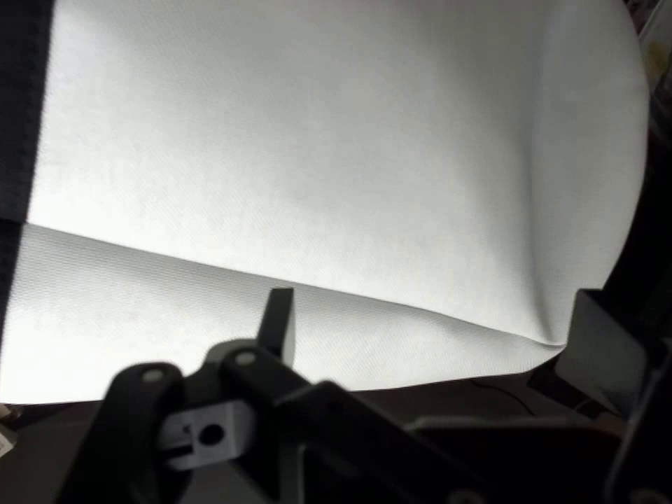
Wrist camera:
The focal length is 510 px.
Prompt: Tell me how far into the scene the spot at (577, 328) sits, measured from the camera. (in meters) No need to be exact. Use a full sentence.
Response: The spot at (577, 328) sits 0.16 m from the camera.

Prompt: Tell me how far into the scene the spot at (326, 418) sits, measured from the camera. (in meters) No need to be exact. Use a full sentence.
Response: The spot at (326, 418) sits 0.09 m from the camera.

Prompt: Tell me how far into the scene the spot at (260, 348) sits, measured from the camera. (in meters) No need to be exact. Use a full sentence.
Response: The spot at (260, 348) sits 0.12 m from the camera.

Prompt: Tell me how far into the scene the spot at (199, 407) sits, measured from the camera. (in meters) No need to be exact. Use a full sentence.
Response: The spot at (199, 407) sits 0.11 m from the camera.

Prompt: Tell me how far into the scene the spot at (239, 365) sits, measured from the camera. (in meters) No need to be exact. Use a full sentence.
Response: The spot at (239, 365) sits 0.11 m from the camera.

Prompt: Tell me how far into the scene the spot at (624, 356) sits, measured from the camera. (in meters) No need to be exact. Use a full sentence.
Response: The spot at (624, 356) sits 0.13 m from the camera.

